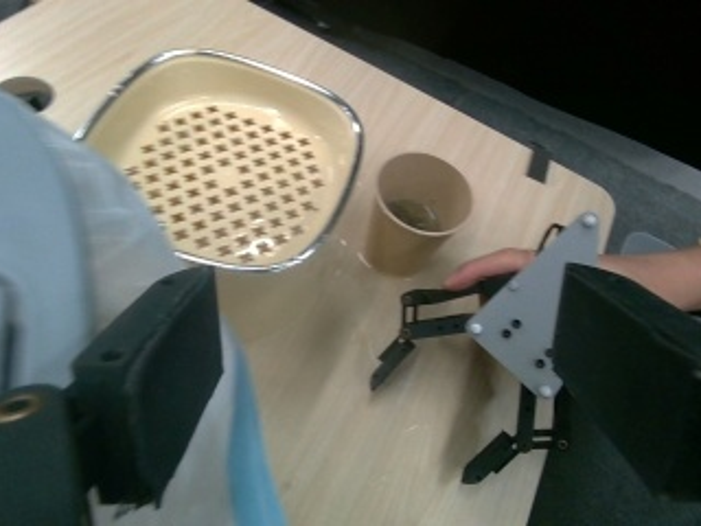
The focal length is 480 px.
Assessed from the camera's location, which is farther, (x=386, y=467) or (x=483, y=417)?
(x=483, y=417)

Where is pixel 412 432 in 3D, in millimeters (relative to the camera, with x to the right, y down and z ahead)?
(44, 119, 334)

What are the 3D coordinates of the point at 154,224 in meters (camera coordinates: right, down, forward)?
(-0.052, -0.010, 0.124)

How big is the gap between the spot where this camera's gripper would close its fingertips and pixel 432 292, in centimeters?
20.5

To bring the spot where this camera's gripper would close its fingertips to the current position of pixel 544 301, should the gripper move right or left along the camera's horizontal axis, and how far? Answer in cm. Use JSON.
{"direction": "right", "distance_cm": 8.7}

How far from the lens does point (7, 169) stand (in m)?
0.10

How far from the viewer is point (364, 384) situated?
0.34m

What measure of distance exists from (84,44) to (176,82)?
0.778ft

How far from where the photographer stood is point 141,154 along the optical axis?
27.7cm

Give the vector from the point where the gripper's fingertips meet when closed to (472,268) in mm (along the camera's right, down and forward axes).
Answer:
(67, -4, 179)

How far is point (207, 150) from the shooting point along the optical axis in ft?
0.94

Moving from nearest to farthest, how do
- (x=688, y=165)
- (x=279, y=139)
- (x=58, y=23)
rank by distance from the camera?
(x=279, y=139) < (x=58, y=23) < (x=688, y=165)

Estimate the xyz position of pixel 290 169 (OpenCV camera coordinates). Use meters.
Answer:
(-0.037, -0.057, 0.293)

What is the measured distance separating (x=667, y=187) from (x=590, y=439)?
4.755 feet

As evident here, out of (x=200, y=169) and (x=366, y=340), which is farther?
(x=366, y=340)

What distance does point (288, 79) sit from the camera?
297 millimetres

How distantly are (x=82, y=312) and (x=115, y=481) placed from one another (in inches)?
1.39

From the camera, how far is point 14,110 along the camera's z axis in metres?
0.11

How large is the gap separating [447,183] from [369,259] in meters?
0.09

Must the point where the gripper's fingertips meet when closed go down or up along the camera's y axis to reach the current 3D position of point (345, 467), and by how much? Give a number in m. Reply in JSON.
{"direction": "down", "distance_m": 0.128}

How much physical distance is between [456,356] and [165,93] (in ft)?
0.90

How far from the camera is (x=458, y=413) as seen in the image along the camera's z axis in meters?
0.35

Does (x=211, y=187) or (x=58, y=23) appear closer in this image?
(x=211, y=187)

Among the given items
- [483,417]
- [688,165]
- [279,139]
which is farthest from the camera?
[688,165]

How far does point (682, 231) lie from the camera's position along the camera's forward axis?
146.1 centimetres

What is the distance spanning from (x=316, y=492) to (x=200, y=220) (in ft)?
0.61

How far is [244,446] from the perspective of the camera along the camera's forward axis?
16.0 cm
